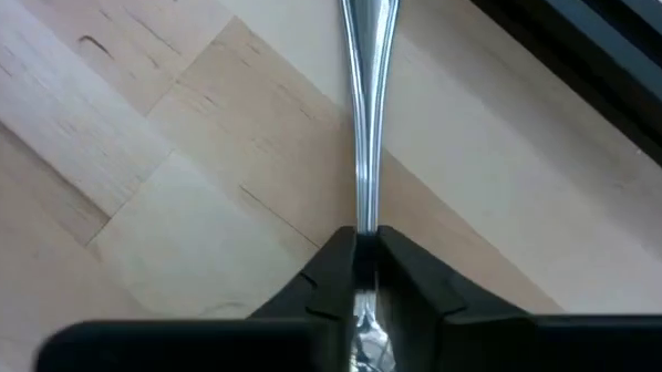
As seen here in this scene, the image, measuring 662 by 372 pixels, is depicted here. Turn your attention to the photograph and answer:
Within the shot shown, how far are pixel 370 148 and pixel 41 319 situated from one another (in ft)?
0.384

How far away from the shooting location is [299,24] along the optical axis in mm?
112

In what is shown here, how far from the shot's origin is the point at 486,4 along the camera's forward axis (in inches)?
4.24

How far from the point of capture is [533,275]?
0.350ft

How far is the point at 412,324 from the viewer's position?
71 mm

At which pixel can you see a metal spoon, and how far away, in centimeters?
(364,121), 11.0 centimeters

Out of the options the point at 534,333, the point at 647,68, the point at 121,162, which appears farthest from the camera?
the point at 121,162

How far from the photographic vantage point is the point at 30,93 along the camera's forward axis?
0.382 ft

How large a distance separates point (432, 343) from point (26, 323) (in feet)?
0.418

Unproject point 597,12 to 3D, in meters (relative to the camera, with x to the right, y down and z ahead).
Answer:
(0.069, -0.045, 0.090)

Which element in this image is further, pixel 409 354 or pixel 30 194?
pixel 30 194

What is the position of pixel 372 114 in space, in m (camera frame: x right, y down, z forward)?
(0.013, -0.022, 0.109)

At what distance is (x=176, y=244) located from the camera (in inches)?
4.44

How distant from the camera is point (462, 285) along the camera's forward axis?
0.222 feet

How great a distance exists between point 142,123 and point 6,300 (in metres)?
0.071

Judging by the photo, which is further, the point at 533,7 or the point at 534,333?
the point at 533,7

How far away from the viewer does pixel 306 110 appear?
111 mm
